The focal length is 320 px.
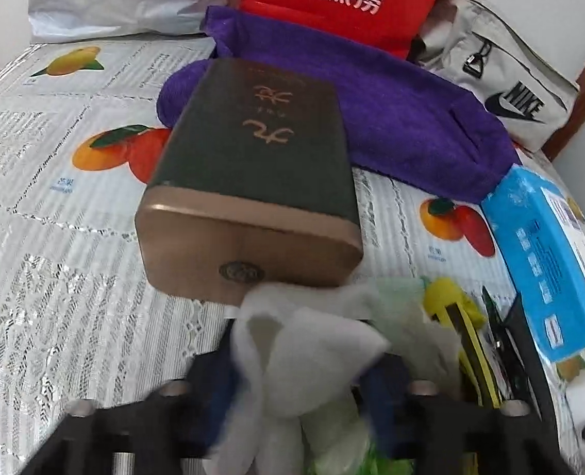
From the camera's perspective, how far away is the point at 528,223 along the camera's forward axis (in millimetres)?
200

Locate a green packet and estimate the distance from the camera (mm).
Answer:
[354,472], 76 mm

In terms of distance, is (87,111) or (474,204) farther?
(474,204)

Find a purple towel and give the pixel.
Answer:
(405, 122)

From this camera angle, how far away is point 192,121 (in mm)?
118

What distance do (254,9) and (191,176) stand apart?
33.7 centimetres

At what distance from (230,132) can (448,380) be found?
0.404 ft

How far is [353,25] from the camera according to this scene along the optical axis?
324 millimetres

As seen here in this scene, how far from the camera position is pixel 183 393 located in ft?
0.249

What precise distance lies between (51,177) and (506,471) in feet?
0.790

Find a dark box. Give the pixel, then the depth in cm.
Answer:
[258, 168], 11.0 cm

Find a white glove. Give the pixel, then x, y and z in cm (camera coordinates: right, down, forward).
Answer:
(297, 354), at (0.1, 3.4, 8.7)

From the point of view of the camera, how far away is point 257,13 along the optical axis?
1.038 feet

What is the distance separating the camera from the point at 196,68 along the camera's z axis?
187 millimetres

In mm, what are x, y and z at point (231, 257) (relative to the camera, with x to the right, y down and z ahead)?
(-22, 7, 111)

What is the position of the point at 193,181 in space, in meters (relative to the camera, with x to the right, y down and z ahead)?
(-0.032, -0.018, 0.099)

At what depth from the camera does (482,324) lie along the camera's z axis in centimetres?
11.3

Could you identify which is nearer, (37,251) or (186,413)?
(186,413)

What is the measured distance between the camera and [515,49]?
31.9 centimetres

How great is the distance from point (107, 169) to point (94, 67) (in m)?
0.157

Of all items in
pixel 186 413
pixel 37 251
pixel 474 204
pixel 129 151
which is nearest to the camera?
pixel 186 413
